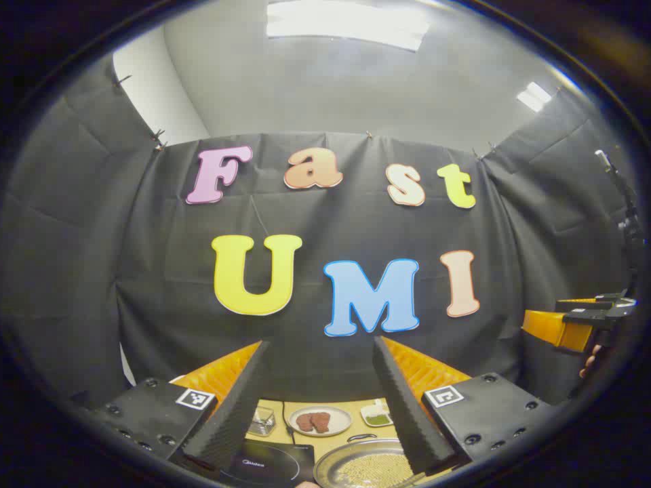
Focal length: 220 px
How far away from the viewer does the surface at [154, 234] sit?
A) 71.7 cm
B) 37.5 cm
C) 261.6 cm
D) 136.9 cm
=> A
How far away from the viewer does the surface at [327, 184] sit?
A) 308.5 cm
B) 92.1 cm
C) 168.5 cm
=> B
How far away from the viewer does the surface at [229, 205] sit?
A) 153.0 cm
B) 81.8 cm
=> B
How far away from the viewer does the surface at [338, 243] sit?
A) 175.6 cm
B) 36.5 cm
C) 80.1 cm
D) 385.1 cm
=> C
How far away from the viewer does the surface at [229, 251] sit?
A) 117.4 cm
B) 73.4 cm
=> B
How far away from the viewer does the surface at [294, 380] sit?
A) 32.3 cm
B) 63.4 cm
=> B
